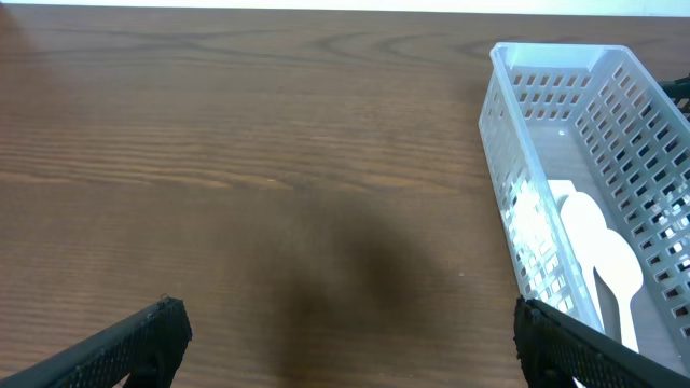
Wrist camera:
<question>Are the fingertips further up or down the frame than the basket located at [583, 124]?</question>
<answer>In the frame, the fingertips appear further down.</answer>
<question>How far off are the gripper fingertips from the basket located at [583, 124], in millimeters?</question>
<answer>Around 387 mm to the basket located at [583, 124].</answer>
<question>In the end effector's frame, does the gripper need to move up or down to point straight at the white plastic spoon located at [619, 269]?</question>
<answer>To aim directly at the white plastic spoon located at [619, 269], the end effector must shift, in its own frame, down.</answer>
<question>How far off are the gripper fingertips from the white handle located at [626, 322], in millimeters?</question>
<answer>Around 277 mm to the white handle located at [626, 322].</answer>
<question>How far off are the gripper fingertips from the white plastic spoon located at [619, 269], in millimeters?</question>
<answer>Around 292 mm to the white plastic spoon located at [619, 269].</answer>
